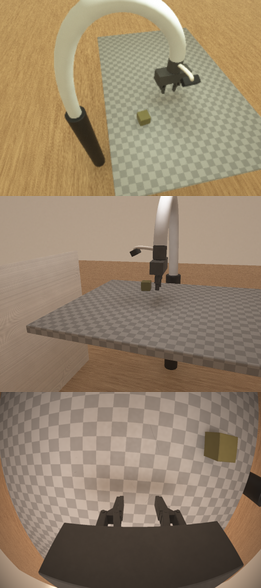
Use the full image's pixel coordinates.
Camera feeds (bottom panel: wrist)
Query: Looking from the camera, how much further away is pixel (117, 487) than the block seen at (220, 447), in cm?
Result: 8.0 cm
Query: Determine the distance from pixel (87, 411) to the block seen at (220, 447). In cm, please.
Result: 21.7 cm
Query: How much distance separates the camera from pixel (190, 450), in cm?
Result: 18.4 cm
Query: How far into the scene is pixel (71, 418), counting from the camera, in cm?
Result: 15.9 cm
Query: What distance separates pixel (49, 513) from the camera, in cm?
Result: 24.8 cm
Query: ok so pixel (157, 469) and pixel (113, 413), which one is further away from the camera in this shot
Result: pixel (157, 469)
